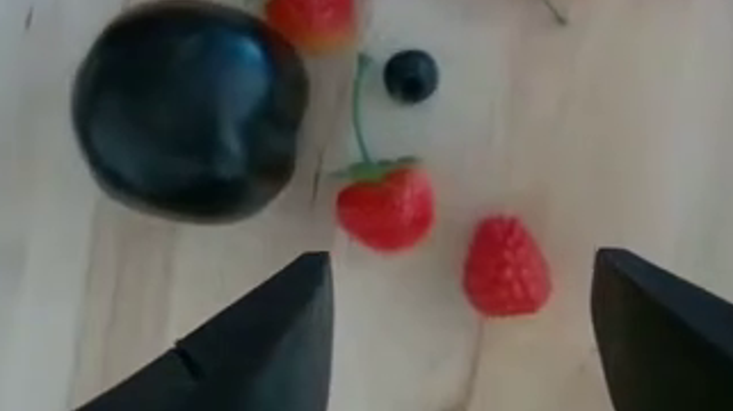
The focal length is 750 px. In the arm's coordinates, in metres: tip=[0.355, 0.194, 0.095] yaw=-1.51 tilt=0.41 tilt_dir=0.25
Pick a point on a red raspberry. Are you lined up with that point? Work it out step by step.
Red raspberry: at (508, 266)
Where the gripper would land: (476, 249)
Error right in the picture ≈ 0.008 m
Error up in the picture ≈ -0.004 m
Picture right, in the arm's axes = (cos(yaw), sin(yaw)) = (cos(-1.51), sin(-1.51)) = (0.061, -0.998)
Picture up, in the arm's axes = (-sin(yaw), cos(yaw)) = (0.998, 0.061)
Move = error right × picture right + error up × picture up = 0.008 × (0.061, -0.998) + (-0.004) × (0.998, 0.061) = (-0.004, -0.008) m
Goal = tip + move = (0.355, 0.194) + (-0.004, -0.008) = (0.351, 0.186) m
Distance to move = √((-0.004)² + (-0.008)²) = 0.009 m
Lined up (within 0.02 m)? 0.009 < 0.02, so yes
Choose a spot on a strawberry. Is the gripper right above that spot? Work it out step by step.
Strawberry: at (384, 206)
Where the gripper would land: (476, 249)
Error right in the picture ≈ -0.024 m
Error up in the picture ≈ 0.012 m
Picture right, in the arm's axes = (cos(yaw), sin(yaw)) = (cos(-1.51), sin(-1.51)) = (0.061, -0.998)
Picture up, in the arm's axes = (-sin(yaw), cos(yaw)) = (0.998, 0.061)
Move = error right × picture right + error up × picture up = -0.024 × (0.061, -0.998) + 0.012 × (0.998, 0.061) = (0.011, 0.025) m
Goal = tip + move = (0.355, 0.194) + (0.011, 0.025) = (0.366, 0.219) m
Distance to move = √(0.011² + 0.025²) = 0.027 m
Lined up (within 0.02 m)? 0.027 ≥ 0.02, so no
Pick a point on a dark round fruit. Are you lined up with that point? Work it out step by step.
Dark round fruit: at (190, 113)
Where the gripper would land: (476, 249)
Error right in the picture ≈ -0.064 m
Error up in the picture ≈ 0.033 m
Picture right, in the arm's axes = (cos(yaw), sin(yaw)) = (cos(-1.51), sin(-1.51)) = (0.061, -0.998)
Picture up, in the arm's axes = (-sin(yaw), cos(yaw)) = (0.998, 0.061)
Move = error right × picture right + error up × picture up = -0.064 × (0.061, -0.998) + 0.033 × (0.998, 0.061) = (0.029, 0.066) m
Goal = tip + move = (0.355, 0.194) + (0.029, 0.066) = (0.384, 0.260) m
Distance to move = √(0.029² + 0.066²) = 0.072 m
Lined up (within 0.02 m)? 0.072 ≥ 0.02, so no
